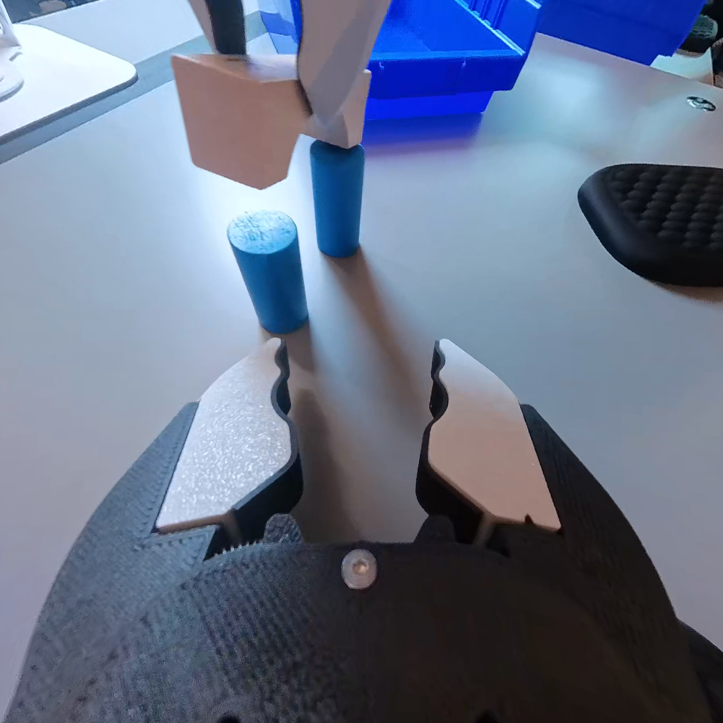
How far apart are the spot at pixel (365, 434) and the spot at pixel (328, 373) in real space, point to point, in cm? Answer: Roughly 3.9 centimetres.
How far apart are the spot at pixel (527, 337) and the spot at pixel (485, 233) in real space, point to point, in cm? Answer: Roughly 9.5 centimetres.
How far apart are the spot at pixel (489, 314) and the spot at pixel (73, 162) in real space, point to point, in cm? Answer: Roughly 32.5 centimetres.
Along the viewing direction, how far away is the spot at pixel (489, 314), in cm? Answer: It's 19.9 centimetres away.
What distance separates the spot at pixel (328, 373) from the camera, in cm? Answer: The camera is 16.9 centimetres from the spot at pixel (328, 373).
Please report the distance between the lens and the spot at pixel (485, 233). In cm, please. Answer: Roughly 23.5 centimetres from the viewpoint.
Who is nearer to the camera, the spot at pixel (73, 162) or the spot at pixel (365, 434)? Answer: Looks like the spot at pixel (365, 434).
